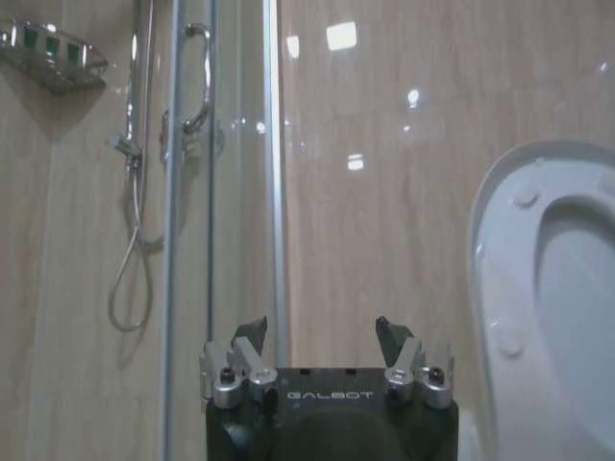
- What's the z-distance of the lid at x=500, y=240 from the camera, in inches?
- 21.1 inches, roughly.
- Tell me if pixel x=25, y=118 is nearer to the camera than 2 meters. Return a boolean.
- True
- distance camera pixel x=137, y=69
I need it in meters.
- It's 1.094 meters away.
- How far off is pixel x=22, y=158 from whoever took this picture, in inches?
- I'd estimate 40.9 inches.
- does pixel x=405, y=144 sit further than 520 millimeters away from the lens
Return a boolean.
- True
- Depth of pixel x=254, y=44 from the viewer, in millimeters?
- Depth: 965 millimeters.
